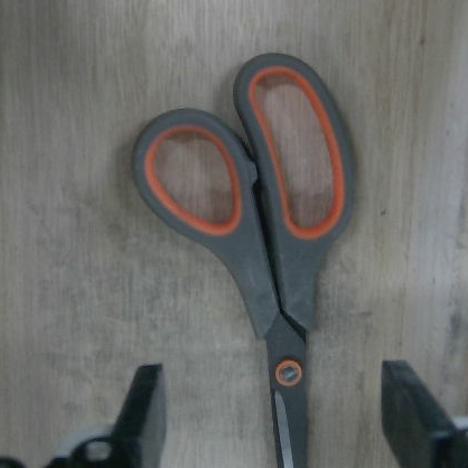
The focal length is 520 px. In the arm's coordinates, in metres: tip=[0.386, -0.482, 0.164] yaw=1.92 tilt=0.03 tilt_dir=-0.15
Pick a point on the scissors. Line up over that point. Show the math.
Scissors: pixel (271, 254)
Going straight down, the gripper lands at: (266, 337)
Gap right in the image: about 0.002 m
Gap up in the image: about 0.032 m
Image right, in the arm's axes = (cos(yaw), sin(yaw)) = (cos(1.92), sin(1.92)) = (-0.342, 0.940)
Image up, in the arm's axes = (-sin(yaw), cos(yaw)) = (-0.940, -0.342)
Move = gap right * image right + gap up * image up = 0.002 * (-0.342, 0.940) + 0.032 * (-0.940, -0.342) = (-0.031, -0.009) m
New position = tip + move = (0.386, -0.482) + (-0.031, -0.009) = (0.355, -0.491) m
Distance to move = sqrt((-0.031)^2 + (-0.009)^2) = 0.032 m
Lined up already (within 0.02 m)? 0.032 >= 0.02, so no
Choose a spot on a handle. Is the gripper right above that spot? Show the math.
Handle: pixel (299, 249)
Going straight down, the gripper lands at: (266, 337)
Gap right in the image: about 0.013 m
Gap up in the image: about 0.035 m
Image right, in the arm's axes = (cos(yaw), sin(yaw)) = (cos(1.92), sin(1.92)) = (-0.342, 0.940)
Image up, in the arm's axes = (-sin(yaw), cos(yaw)) = (-0.940, -0.342)
Move = gap right * image right + gap up * image up = 0.013 * (-0.342, 0.940) + 0.035 * (-0.940, -0.342) = (-0.037, 0.000) m
New position = tip + move = (0.386, -0.482) + (-0.037, 0.000) = (0.349, -0.482) m
Distance to move = sqrt((-0.037)^2 + 0.000^2) = 0.037 m
Lined up (within 0.02 m)? 0.037 >= 0.02, so no
